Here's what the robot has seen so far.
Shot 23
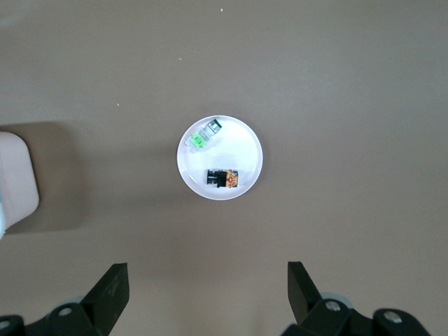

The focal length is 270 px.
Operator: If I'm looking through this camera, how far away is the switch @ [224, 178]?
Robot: 58.9 centimetres
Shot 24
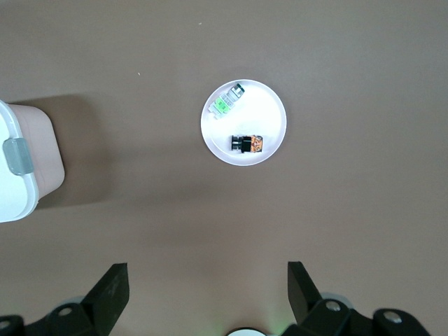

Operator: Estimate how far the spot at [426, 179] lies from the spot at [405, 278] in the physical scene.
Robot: 25.6 centimetres
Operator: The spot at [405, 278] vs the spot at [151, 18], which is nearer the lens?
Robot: the spot at [151, 18]
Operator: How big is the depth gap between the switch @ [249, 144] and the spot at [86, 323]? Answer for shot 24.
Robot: 49.5 centimetres
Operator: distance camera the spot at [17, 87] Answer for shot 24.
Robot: 60.7 centimetres
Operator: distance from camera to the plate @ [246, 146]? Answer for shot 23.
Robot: 59.2 centimetres
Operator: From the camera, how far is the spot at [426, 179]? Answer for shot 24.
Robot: 61.2 centimetres
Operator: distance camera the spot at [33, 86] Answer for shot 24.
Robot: 60.6 centimetres
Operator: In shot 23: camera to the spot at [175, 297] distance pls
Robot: 67.0 centimetres
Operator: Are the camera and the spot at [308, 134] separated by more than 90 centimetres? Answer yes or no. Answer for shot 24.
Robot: no
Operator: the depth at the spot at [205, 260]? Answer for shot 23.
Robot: 64.9 centimetres
